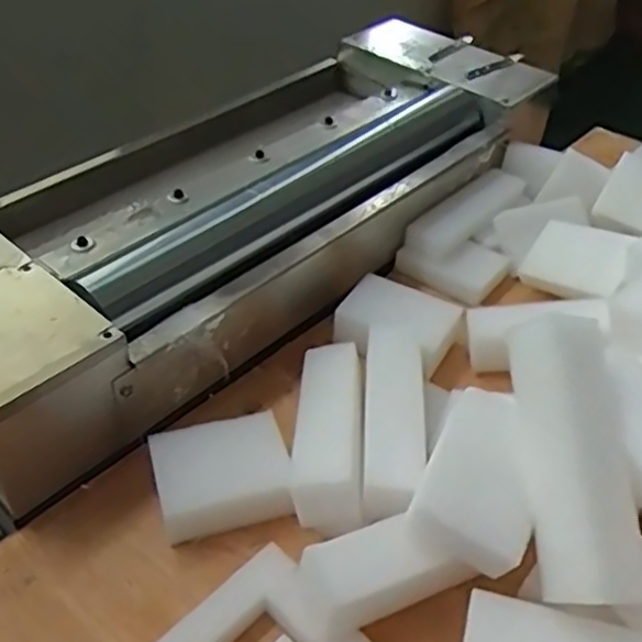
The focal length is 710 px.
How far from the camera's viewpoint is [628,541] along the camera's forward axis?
0.491 m

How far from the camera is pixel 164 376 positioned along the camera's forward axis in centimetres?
63.2

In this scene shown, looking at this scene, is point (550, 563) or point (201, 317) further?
point (201, 317)

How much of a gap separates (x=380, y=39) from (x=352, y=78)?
0.072m

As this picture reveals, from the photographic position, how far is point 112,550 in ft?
1.898

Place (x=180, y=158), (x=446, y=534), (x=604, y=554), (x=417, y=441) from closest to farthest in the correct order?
1. (x=604, y=554)
2. (x=446, y=534)
3. (x=417, y=441)
4. (x=180, y=158)

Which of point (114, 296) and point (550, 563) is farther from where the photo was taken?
point (114, 296)

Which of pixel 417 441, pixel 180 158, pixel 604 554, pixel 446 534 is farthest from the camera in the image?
pixel 180 158

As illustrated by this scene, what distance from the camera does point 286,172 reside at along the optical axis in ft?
2.611

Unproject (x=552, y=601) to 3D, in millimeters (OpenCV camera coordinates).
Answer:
(154, 188, 488)

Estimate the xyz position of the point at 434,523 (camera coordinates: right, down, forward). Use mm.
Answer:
(84, 151, 538)

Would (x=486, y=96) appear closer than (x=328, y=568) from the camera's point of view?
No

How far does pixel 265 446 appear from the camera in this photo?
2.001 feet

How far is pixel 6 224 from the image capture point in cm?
74.9

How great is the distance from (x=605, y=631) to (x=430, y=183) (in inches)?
21.29

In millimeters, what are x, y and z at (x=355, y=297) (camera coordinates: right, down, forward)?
(36, -25, 759)

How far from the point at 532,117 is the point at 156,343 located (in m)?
0.676

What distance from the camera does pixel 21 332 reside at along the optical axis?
558 millimetres

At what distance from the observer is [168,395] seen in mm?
652

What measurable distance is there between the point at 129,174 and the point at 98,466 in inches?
14.71

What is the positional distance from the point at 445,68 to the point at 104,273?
2.000ft

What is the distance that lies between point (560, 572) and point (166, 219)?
47.3 centimetres

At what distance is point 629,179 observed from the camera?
87.6 cm
